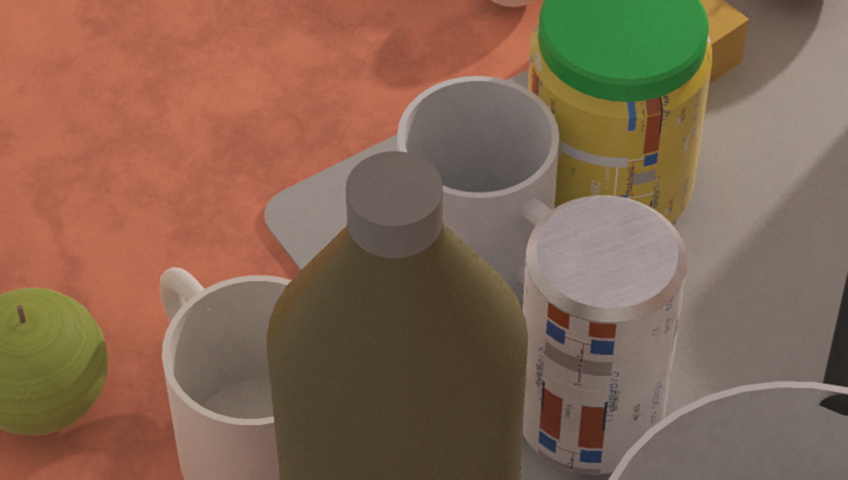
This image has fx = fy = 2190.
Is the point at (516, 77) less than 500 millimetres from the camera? No
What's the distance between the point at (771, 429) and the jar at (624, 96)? 164 millimetres
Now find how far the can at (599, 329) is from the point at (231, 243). 243 millimetres
